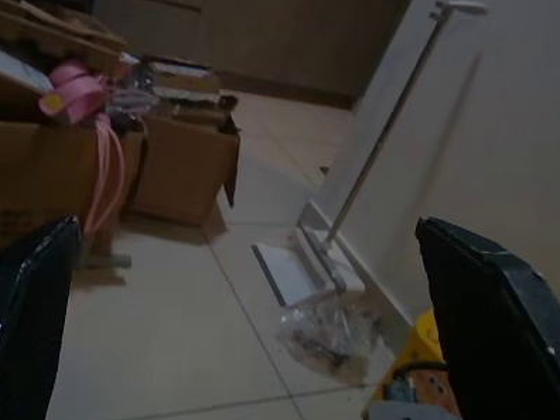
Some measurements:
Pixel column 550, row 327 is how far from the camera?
The camera is 0.080 m from pixel column 550, row 327.

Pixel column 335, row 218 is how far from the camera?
The camera is 1.449 m from pixel column 335, row 218.

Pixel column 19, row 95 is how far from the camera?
The camera is 0.948 m from pixel column 19, row 95.

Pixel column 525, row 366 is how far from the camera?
The camera is 0.082 m from pixel column 525, row 366.

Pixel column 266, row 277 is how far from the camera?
The camera is 1.390 m from pixel column 266, row 277.

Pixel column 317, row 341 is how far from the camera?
The camera is 1.225 m from pixel column 317, row 341.

